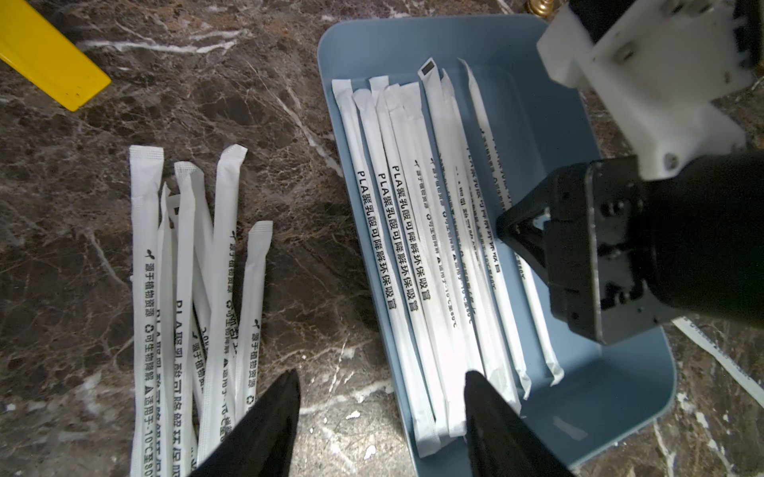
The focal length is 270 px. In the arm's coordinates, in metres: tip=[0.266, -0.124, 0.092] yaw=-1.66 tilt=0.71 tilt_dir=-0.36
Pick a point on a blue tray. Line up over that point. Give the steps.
Blue tray: pixel (616, 390)
Going straight down, the gripper lands at: (346, 341)
Offset right in the image: about 0.191 m
Offset up in the image: about -0.035 m
Image right, in the arm's axes = (cos(yaw), sin(yaw)) = (cos(-1.66), sin(-1.66)) = (-0.089, -0.996)
Image up, in the arm's axes = (-sin(yaw), cos(yaw)) = (0.996, -0.089)
Move = offset right * image right + offset up * image up = 0.191 * (-0.089, -0.996) + (-0.035) * (0.996, -0.089) = (-0.052, -0.187) m
New position = tip + move = (0.266, -0.124) + (-0.052, -0.187) = (0.214, -0.311) m
Distance to move = sqrt((-0.052)^2 + (-0.187)^2) = 0.194 m
Lined up already (within 0.02 m)? 0.194 >= 0.02, so no
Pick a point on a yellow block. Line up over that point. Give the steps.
Yellow block: pixel (62, 58)
Going straight down, the gripper lands at: (346, 341)
Offset right in the image: about -0.167 m
Offset up in the image: about 0.151 m
Image right, in the arm's axes = (cos(yaw), sin(yaw)) = (cos(-1.66), sin(-1.66)) = (-0.089, -0.996)
Image up, in the arm's axes = (-sin(yaw), cos(yaw)) = (0.996, -0.089)
Move = offset right * image right + offset up * image up = -0.167 * (-0.089, -0.996) + 0.151 * (0.996, -0.089) = (0.165, 0.153) m
New position = tip + move = (0.266, -0.124) + (0.165, 0.153) = (0.431, 0.029) m
Distance to move = sqrt(0.165^2 + 0.153^2) = 0.225 m
Lined up already (within 0.02 m)? 0.225 >= 0.02, so no
